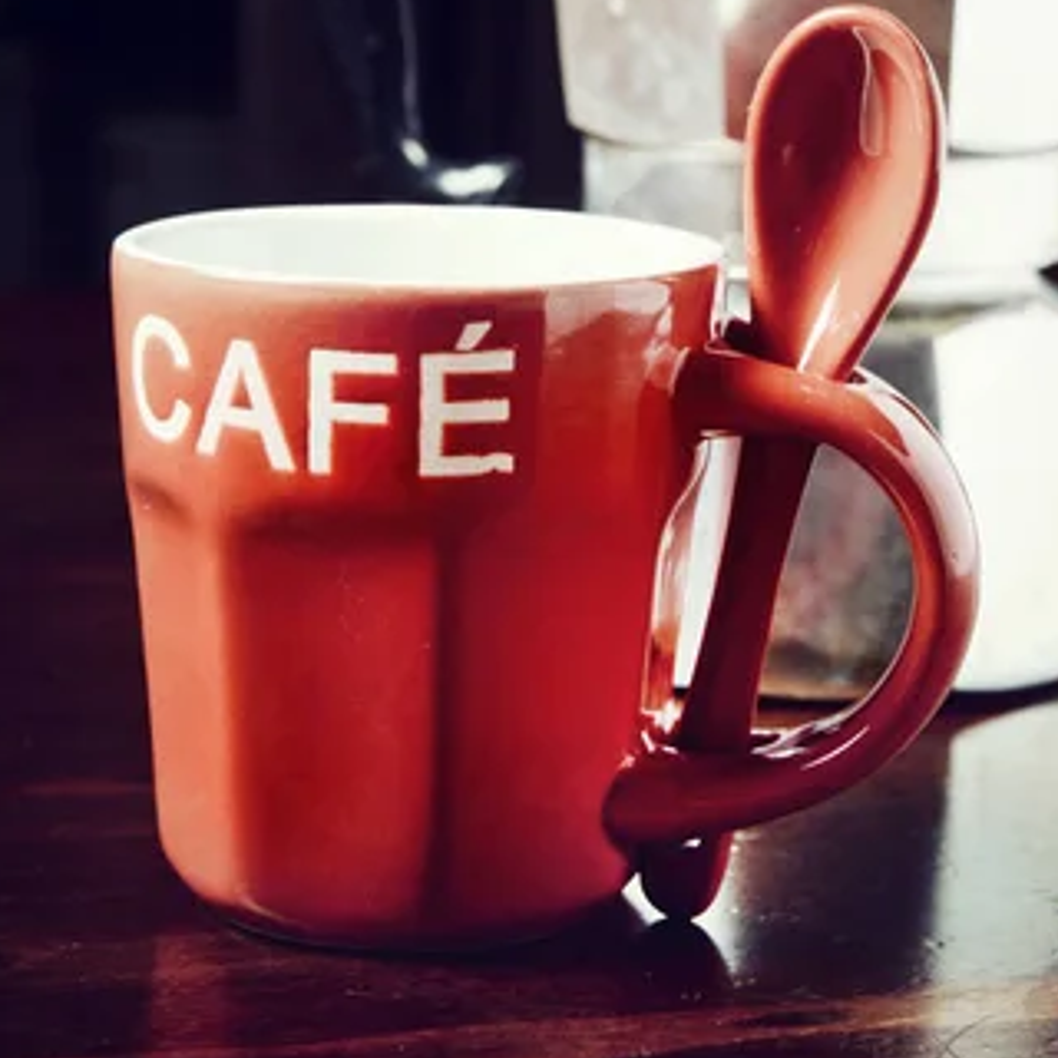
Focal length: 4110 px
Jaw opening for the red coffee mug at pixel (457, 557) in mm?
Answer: Around 112 millimetres across.
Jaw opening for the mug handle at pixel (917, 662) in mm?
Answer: It measures about 48 millimetres.
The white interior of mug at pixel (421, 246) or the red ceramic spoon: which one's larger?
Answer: That's the red ceramic spoon.
